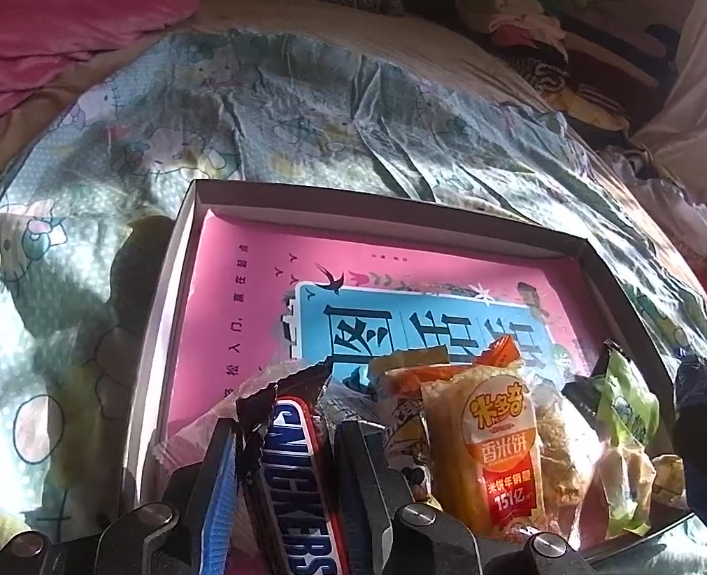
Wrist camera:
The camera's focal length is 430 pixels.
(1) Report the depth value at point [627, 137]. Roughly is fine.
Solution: 141 cm
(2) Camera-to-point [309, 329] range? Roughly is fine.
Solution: 22 cm
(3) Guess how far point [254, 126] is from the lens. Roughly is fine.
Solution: 37 cm
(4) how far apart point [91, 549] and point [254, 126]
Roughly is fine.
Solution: 37 cm
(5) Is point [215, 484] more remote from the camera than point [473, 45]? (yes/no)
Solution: no
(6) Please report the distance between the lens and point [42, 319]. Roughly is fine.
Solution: 18 cm
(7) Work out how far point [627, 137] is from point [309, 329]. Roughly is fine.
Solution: 177 cm
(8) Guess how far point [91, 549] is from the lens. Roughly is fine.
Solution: 6 cm
